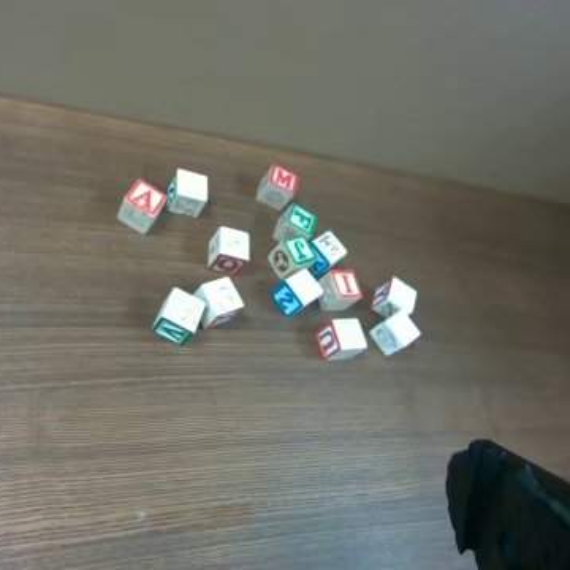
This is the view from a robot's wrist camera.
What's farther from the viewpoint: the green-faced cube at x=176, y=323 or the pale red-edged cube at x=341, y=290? I'd go with the pale red-edged cube.
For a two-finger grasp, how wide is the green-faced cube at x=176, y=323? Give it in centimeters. Just about 3.2 cm.
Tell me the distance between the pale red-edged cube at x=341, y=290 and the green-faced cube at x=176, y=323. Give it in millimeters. About 173 mm apart.
